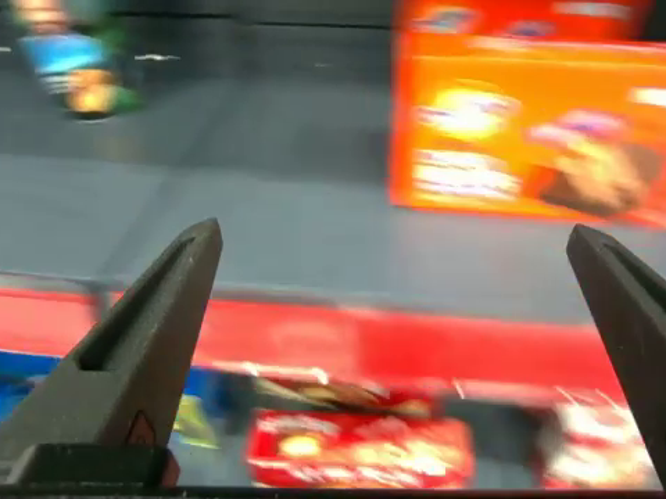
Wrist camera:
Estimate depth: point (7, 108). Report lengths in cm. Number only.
46.0
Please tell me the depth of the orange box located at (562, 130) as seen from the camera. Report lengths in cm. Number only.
25.1
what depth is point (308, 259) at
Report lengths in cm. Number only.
27.8
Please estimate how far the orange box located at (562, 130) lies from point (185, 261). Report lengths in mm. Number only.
232
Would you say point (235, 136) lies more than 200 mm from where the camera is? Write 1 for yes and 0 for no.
1
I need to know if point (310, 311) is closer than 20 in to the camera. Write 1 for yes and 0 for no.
1
